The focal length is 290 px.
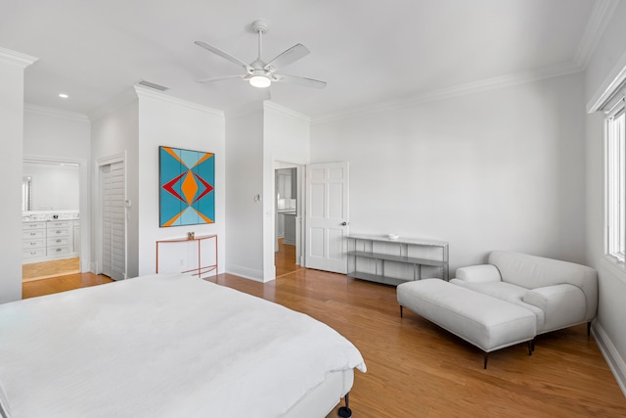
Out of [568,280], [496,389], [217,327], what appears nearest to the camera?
[217,327]

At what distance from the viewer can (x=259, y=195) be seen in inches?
190

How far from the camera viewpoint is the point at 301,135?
556 centimetres

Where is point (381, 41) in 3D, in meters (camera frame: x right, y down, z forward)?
(0.69, -1.69, 2.95)

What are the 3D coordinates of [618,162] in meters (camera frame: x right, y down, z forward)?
(2.67, -0.40, 2.56)

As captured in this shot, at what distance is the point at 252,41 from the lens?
293cm

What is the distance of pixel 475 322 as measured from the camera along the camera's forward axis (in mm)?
2381

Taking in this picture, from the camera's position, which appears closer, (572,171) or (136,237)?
(572,171)

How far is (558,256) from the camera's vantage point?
11.7ft

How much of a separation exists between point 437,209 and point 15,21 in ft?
16.8

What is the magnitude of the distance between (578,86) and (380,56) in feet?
7.77

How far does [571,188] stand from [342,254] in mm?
3286

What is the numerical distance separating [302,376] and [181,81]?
3.92 meters

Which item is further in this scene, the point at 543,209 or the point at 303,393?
the point at 543,209

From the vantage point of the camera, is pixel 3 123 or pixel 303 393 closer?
pixel 303 393

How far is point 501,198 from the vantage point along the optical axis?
12.8 feet

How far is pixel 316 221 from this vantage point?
557 cm

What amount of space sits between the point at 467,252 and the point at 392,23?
10.1 ft

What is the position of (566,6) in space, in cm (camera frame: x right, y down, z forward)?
(212, -169, 245)

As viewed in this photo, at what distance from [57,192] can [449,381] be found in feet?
28.2

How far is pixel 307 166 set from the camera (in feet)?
18.6

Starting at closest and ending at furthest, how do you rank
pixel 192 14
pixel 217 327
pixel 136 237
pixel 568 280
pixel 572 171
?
pixel 217 327 → pixel 192 14 → pixel 568 280 → pixel 572 171 → pixel 136 237

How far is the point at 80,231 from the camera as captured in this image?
5.27 meters
